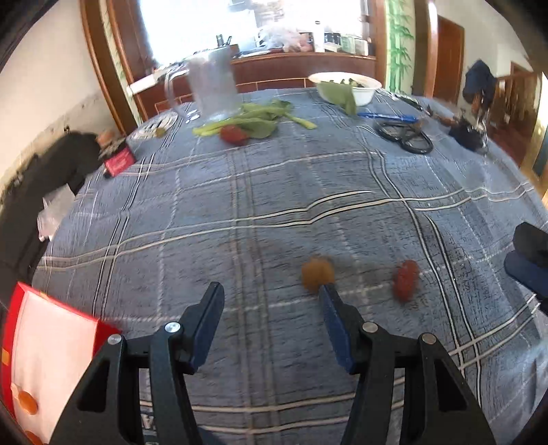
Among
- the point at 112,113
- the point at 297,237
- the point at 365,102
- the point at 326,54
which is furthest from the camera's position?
the point at 112,113

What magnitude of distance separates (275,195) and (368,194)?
8.4 cm

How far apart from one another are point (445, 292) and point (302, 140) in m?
0.20

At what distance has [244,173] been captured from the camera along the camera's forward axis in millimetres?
219

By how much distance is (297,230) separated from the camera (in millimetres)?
163

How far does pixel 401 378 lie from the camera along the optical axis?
0.277 ft

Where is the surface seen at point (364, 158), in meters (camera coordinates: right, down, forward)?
(0.099, -0.078, 0.201)

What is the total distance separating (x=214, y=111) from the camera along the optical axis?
29.7cm

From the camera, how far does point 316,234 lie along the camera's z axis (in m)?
0.16

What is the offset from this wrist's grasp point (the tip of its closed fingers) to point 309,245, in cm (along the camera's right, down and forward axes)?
(2.7, -2.4, 2.2)

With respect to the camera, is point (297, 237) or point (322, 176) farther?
point (322, 176)

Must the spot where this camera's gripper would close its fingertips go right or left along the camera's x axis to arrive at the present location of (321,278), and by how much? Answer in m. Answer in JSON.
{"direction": "right", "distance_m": 0.032}

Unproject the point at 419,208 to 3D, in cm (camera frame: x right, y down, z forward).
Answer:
(14.1, -2.2, 16.5)

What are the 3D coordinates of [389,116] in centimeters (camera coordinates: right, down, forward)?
(20.7, -20.2, 28.8)

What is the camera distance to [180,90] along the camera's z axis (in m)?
0.73

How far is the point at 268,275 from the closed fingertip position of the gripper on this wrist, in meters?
0.01

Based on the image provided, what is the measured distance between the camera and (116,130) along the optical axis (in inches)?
39.83

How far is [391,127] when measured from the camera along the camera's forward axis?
0.885ft

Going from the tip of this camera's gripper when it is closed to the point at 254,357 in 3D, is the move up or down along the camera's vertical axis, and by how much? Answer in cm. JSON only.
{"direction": "down", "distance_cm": 4.0}

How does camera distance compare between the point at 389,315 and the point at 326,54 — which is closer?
the point at 389,315

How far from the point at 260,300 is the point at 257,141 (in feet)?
0.69

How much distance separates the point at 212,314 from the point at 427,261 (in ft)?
0.51

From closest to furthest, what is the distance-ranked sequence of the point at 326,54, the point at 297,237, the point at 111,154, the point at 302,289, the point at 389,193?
the point at 302,289
the point at 297,237
the point at 389,193
the point at 111,154
the point at 326,54

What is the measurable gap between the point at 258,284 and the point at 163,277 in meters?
0.08

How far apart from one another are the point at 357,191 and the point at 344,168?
4.0 cm

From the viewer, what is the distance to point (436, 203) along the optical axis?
6.59 inches

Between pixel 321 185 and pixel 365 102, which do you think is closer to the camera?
pixel 321 185
